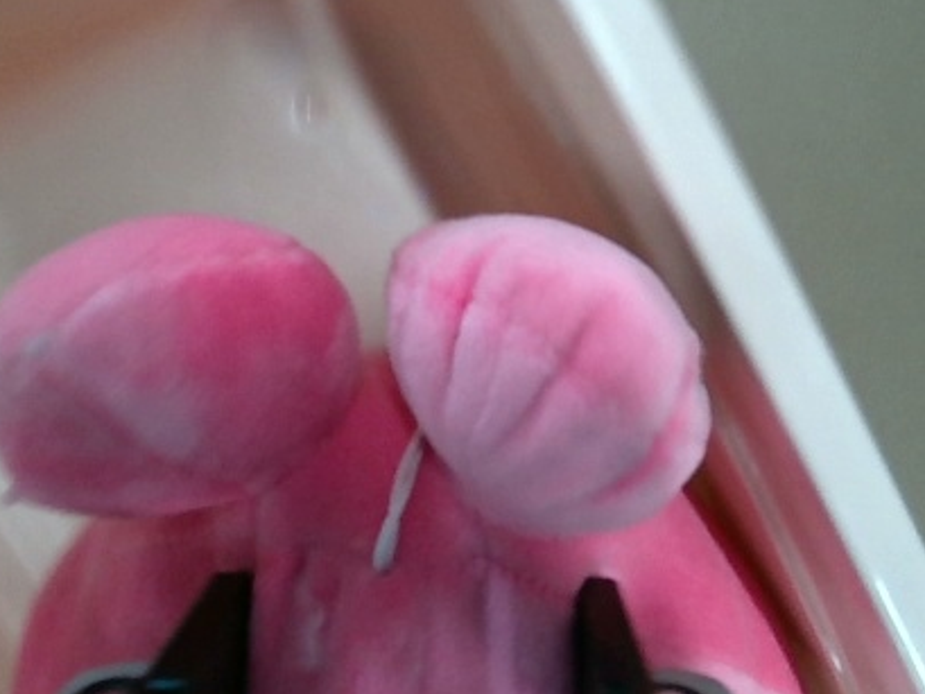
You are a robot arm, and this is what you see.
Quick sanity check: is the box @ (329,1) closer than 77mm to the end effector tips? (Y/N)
N

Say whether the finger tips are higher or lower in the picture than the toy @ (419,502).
lower

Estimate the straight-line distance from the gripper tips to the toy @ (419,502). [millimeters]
24

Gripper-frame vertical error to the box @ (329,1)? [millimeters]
up 138

